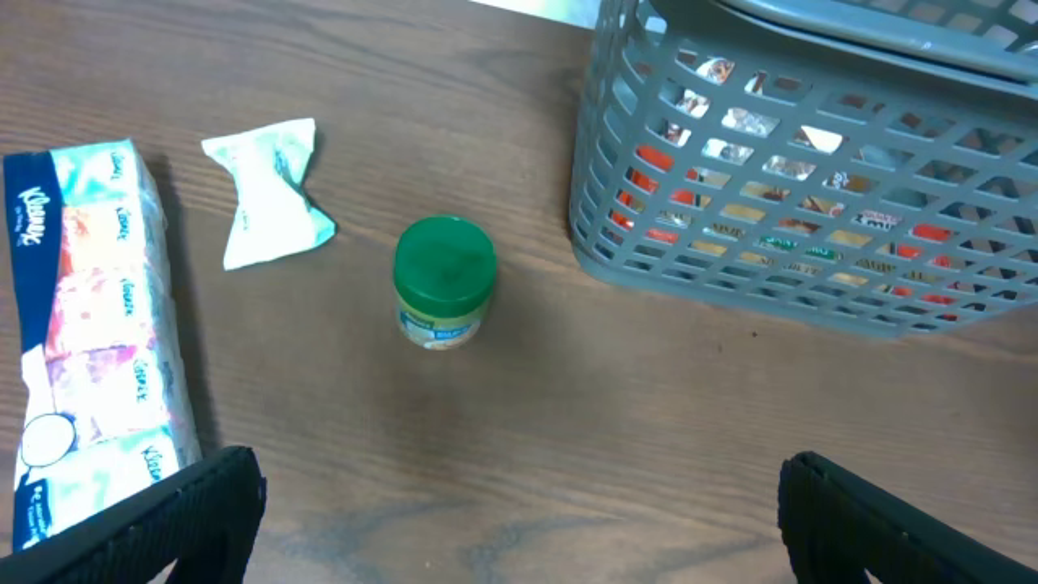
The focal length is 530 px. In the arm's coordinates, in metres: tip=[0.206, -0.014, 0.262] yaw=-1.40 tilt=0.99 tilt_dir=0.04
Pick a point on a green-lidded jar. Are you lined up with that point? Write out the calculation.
Green-lidded jar: at (445, 265)
Spot straight below the gripper: (433, 557)
Gap right in the image ≈ -0.013 m (measured in the arm's xy plane; from this camera angle, the point appears right of the landing spot)
Gap up in the image ≈ 0.162 m
Image right, in the arm's axes = (cos(yaw), sin(yaw)) = (cos(-1.40), sin(-1.40)) = (0.170, -0.985)
Image up, in the arm's axes = (-sin(yaw), cos(yaw)) = (0.985, 0.170)
Move = gap right * image right + gap up * image up = -0.013 * (0.170, -0.985) + 0.162 * (0.985, 0.170) = (0.157, 0.040) m
New position = tip + move = (0.206, -0.014) + (0.157, 0.040) = (0.363, 0.026) m
Length of the move = sqrt(0.157^2 + 0.040^2) = 0.162 m
Lined up (within 0.02 m)? 0.162 >= 0.02, so no
